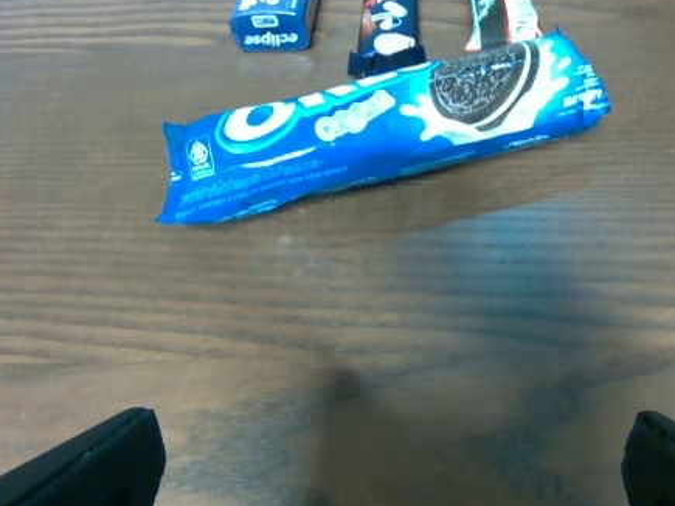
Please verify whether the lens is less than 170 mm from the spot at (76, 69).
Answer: no
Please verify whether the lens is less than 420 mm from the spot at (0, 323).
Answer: yes
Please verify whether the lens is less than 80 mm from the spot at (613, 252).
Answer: no
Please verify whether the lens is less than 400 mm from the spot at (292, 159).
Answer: yes
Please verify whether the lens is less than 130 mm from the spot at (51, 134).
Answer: no
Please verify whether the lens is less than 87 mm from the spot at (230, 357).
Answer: no
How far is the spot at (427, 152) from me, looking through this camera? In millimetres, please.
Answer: Roughly 198 mm.
